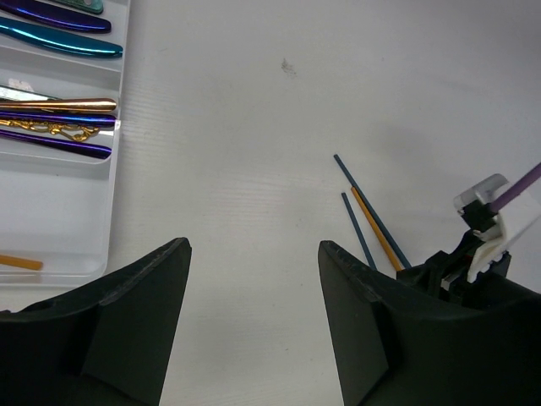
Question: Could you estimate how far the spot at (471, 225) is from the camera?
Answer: 0.241 m

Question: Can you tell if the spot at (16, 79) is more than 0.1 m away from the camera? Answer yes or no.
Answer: yes

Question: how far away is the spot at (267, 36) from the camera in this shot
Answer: 0.356 m

